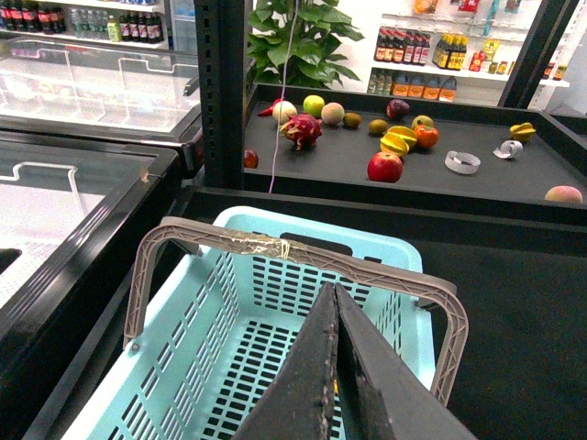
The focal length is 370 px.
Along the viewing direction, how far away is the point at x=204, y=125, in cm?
75 centimeters or so.
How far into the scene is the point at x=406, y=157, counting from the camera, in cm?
Estimated at 120 centimeters.
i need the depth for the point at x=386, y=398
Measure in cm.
Roughly 6 centimeters.
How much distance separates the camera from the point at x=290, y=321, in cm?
Approximately 63 centimeters.
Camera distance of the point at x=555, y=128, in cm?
Depth: 139 centimeters.
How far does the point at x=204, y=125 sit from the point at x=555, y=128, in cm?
Somewhere around 136 centimeters.
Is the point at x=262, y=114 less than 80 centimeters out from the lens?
no
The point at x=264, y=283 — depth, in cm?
60 centimeters from the camera.
